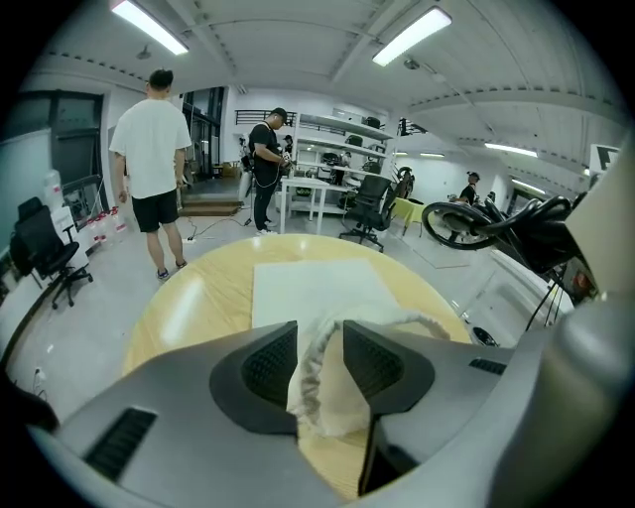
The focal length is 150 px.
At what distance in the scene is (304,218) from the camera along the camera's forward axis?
294.2 cm

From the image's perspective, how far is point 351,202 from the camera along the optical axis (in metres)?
2.987

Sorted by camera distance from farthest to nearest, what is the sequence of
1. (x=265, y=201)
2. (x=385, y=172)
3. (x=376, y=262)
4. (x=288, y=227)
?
1. (x=385, y=172)
2. (x=288, y=227)
3. (x=265, y=201)
4. (x=376, y=262)

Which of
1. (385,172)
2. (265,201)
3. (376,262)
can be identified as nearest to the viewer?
(376,262)

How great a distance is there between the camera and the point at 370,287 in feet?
1.030

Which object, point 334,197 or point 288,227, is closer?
point 288,227

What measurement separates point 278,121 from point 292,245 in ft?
6.330

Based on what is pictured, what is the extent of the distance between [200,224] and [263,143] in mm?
1726

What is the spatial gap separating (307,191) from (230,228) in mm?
2032

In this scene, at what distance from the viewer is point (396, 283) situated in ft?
1.108

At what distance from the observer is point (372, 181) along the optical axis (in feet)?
7.564

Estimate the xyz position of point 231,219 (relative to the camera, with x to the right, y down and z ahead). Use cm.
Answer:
(-157.8, -56.0, 247.8)

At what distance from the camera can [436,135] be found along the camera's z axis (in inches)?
124.30

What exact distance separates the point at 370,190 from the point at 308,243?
7.859 ft

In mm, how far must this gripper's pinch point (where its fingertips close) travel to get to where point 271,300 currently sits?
172

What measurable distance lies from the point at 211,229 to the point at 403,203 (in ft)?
12.168

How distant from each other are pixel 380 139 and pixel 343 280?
3.873 m

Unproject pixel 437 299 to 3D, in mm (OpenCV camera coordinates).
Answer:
(289, 119, 301)

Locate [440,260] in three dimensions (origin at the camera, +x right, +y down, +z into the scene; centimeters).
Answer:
(217.9, 17.9, 226.3)

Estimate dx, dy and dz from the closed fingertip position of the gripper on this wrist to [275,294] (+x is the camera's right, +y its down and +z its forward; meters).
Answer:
(-0.088, 0.027, 0.155)

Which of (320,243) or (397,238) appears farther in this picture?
(397,238)

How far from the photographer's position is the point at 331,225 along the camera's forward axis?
286.8 centimetres

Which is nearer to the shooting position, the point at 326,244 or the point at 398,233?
the point at 326,244

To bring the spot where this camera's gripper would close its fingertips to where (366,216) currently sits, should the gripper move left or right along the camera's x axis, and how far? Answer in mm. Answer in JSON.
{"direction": "right", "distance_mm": 623}

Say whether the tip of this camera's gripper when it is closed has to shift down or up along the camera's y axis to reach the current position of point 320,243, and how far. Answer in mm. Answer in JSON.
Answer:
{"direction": "up", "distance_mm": 74}

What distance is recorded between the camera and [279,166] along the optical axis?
1.683m

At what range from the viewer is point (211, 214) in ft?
8.269
